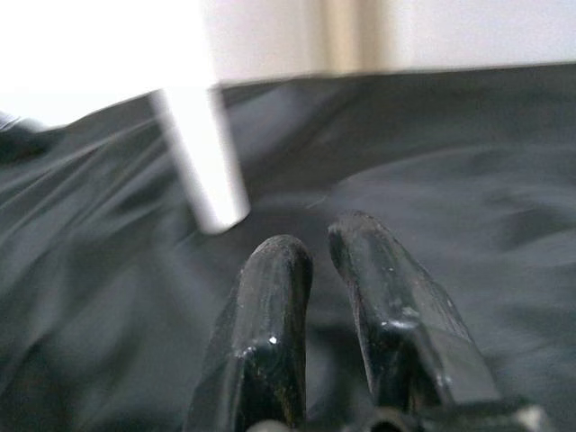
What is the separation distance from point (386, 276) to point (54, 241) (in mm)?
233

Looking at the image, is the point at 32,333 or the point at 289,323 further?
the point at 32,333

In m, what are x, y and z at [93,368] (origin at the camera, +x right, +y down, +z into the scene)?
(-0.083, 0.067, 0.154)

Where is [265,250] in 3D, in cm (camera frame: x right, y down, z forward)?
(-0.5, 0.9, 8.2)

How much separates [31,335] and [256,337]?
161mm

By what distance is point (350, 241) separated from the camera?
0.257ft

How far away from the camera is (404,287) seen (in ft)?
0.209

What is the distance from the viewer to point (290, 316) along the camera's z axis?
2.56 inches

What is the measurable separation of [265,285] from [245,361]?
1.5cm

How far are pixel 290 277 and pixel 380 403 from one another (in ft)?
0.093

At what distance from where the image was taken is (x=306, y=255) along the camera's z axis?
0.296 ft

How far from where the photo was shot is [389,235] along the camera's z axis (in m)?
0.079

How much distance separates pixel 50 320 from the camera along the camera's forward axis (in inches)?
6.84

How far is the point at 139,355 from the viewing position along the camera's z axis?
159 millimetres

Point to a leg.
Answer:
[202, 161]

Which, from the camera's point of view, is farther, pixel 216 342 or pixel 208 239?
pixel 208 239

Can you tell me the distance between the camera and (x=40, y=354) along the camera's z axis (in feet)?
0.526

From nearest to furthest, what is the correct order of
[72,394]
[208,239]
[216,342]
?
[216,342]
[72,394]
[208,239]
